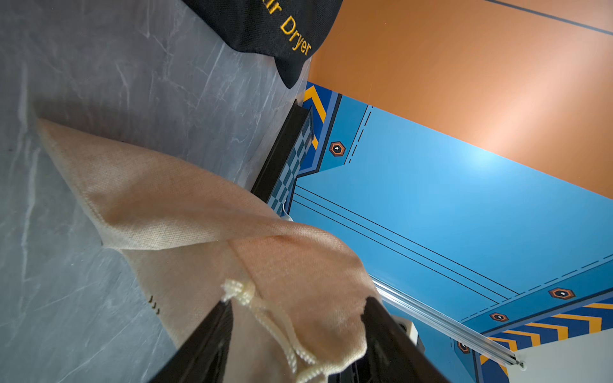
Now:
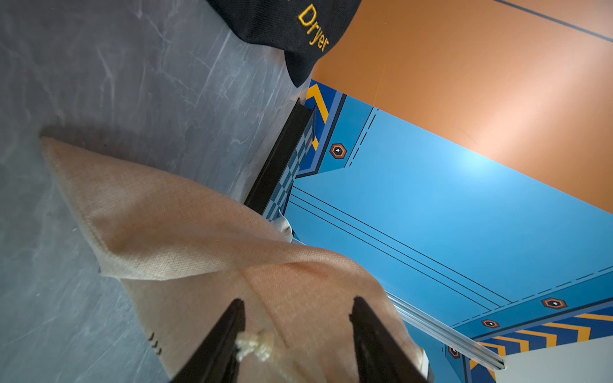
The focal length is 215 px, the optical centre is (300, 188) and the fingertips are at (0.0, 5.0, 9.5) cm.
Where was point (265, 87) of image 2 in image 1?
[260, 90]
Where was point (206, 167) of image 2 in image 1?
[208, 163]
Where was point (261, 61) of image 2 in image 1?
[254, 67]
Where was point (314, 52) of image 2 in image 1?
[297, 57]
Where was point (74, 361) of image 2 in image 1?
[99, 330]
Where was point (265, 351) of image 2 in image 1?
[246, 298]
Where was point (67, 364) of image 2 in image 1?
[94, 331]
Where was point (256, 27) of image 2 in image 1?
[245, 38]
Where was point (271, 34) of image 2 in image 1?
[258, 43]
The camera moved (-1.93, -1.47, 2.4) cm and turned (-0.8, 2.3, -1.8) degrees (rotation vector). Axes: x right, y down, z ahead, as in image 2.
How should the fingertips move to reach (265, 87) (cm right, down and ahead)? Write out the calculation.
Same point in image 1: (260, 90)
Lens distortion: small
Corrected for the turn = (260, 90) rotated by (0.8, -2.3, 1.8) degrees = (254, 84)
Shift in x = 254 - 265 = -11 px
Pixels from centre = 254 - 300 = -46 px
Depth = (focal length × move right - pixels from centre × move ahead) / shift = (215 × (-1.93) - (-46) × 2.4) / (-11) = (-414.95 - (-110.4)) / (-11) = -304.55 / (-11) = 27.7 cm
Right of the camera ≈ -4.5 cm
Down from the camera ≈ -12.2 cm
From the fingertips = (right, down, depth) - fingertips = (-4.5, -12.2, 27.7) - (0.0, 5.0, 9.5) = (-4.5, -17.2, 18.2) cm
Is that point where the fingertips would close? no
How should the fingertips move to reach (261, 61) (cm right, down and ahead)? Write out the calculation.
Same point in image 1: (254, 67)
Lens distortion: small, but non-square pixels can throw off triangulation
Depth by eye ≈ 24.5 cm
Right of the camera ≈ -4.4 cm
Down from the camera ≈ -13.6 cm
From the fingertips = (right, down, depth) - fingertips = (-4.4, -13.6, 24.5) - (0.0, 5.0, 9.5) = (-4.4, -18.6, 15.0) cm
Is that point where the fingertips would close? no
